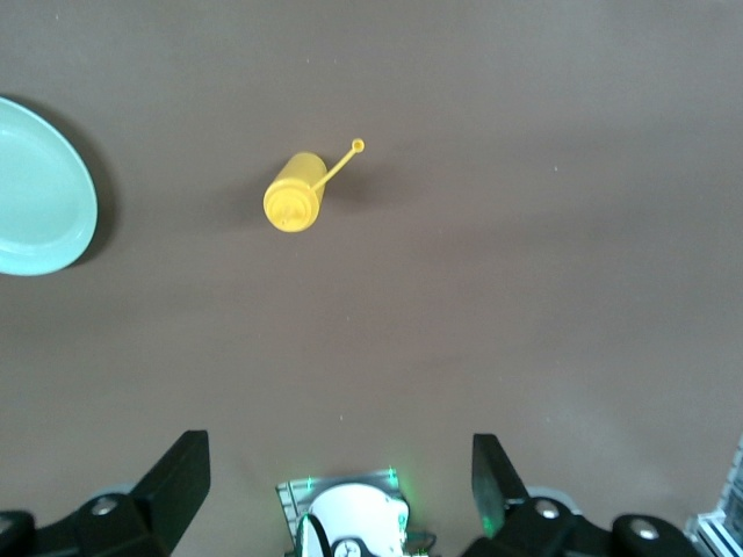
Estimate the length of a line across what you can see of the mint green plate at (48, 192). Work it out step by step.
Real size ≈ 16.9 cm
Edge pixels: (48, 124), (48, 272)
Size in the image = 272 - 124 = 148 px
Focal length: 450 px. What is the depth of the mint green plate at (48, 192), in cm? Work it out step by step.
Distance from the camera = focal length * real size / size in the image = 450 * 16.9 / 148 = 51.4 cm
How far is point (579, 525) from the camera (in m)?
0.102
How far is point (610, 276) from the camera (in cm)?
59.0
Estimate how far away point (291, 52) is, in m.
0.459
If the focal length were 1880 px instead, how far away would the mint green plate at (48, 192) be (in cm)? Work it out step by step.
Distance from the camera = focal length * real size / size in the image = 1880 * 16.9 / 148 = 214.7 cm
